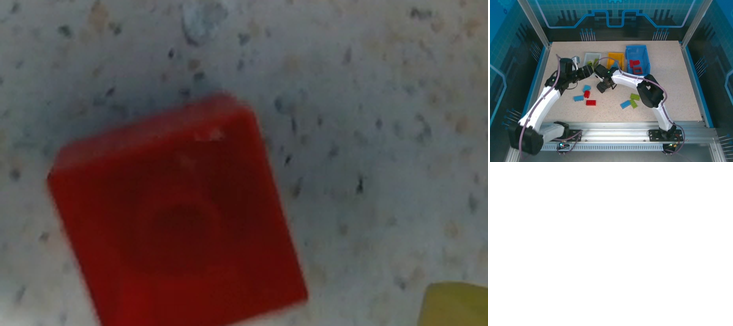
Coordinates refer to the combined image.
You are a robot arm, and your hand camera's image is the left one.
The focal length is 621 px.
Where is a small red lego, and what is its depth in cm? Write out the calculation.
Location: (177, 244)
Endpoints: (78, 259), (276, 193)
Size in the image = sqrt((276 - 78)^2 + (259 - 193)^2) = 209 px
Physical size ≈ 3.1 cm
Distance from the camera = focal length * physical size / size in the image = 621 * 3.1 / 209 = 9.2 cm
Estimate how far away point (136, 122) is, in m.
0.108
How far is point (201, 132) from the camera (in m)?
0.090
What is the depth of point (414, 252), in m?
0.119
